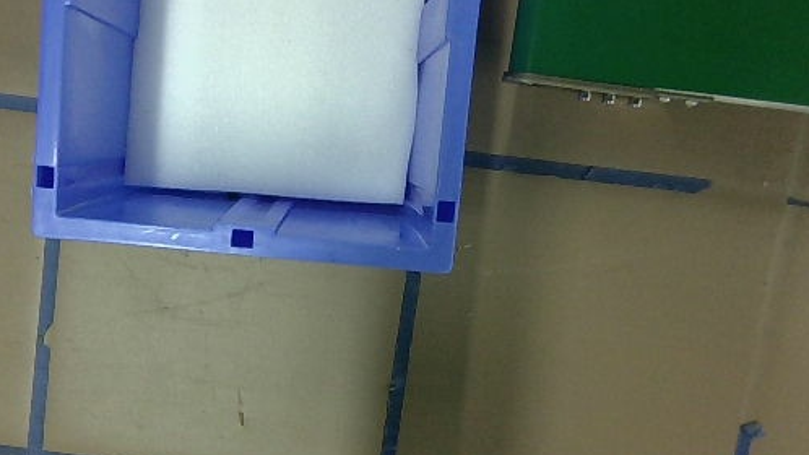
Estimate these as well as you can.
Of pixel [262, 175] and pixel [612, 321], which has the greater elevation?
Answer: Pixel [262, 175].
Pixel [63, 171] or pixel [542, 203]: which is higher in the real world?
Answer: Pixel [63, 171].
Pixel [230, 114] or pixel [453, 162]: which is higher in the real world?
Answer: Pixel [453, 162].
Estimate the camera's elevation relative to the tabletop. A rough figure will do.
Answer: 0.49 meters.
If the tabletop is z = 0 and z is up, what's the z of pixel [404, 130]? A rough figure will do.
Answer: 0.03 meters.
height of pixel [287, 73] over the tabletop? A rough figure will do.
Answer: 0.04 meters.
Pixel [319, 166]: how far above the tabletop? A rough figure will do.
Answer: 0.04 meters.
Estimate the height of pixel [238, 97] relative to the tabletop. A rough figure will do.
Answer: 0.04 meters.
